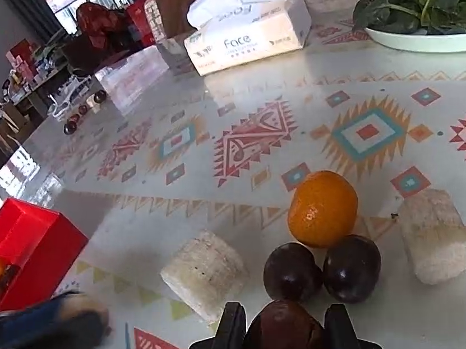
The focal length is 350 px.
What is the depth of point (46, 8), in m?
3.88
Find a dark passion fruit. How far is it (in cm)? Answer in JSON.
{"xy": [285, 348], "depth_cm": 10.0}
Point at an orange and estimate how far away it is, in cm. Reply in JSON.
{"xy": [323, 208], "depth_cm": 14.8}
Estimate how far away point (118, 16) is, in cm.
291.5
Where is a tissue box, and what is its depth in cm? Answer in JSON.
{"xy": [248, 36], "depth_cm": 34.8}
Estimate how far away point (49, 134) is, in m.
0.64
